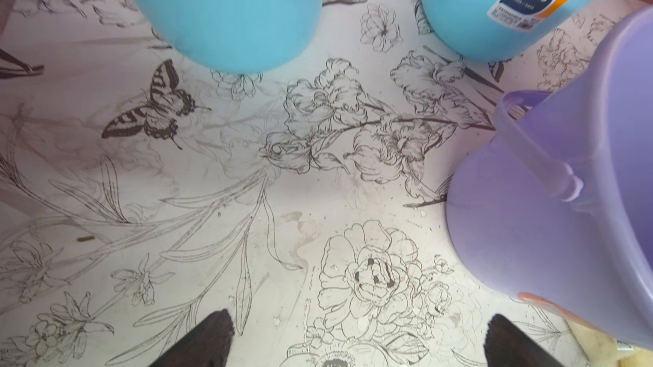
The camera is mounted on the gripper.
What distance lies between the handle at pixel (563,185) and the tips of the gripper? The fingertips are 0.111 metres from the handle at pixel (563,185).
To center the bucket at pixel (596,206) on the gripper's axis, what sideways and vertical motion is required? To line the gripper up with the bucket at pixel (596,206) in its own frame, it should move 0.109 metres to the right and 0.024 metres up.
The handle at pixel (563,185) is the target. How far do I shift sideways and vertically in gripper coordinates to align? The in-plane displacement from the gripper axis to the handle at pixel (563,185) amounts to 0.096 metres to the right and 0.030 metres up.
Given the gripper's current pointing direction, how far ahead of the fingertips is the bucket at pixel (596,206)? Approx. 0.039 metres.
